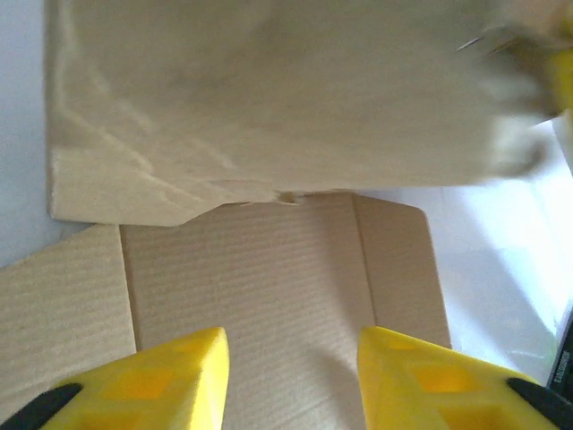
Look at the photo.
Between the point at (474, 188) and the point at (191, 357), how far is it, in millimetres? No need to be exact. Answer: ~324 millimetres
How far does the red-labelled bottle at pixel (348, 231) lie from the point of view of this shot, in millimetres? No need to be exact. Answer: no red-labelled bottle in this image
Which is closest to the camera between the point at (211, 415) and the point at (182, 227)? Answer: the point at (211, 415)
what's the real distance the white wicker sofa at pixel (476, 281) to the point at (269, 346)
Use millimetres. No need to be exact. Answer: not in this picture
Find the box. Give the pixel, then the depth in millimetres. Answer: (269, 287), 185 millimetres
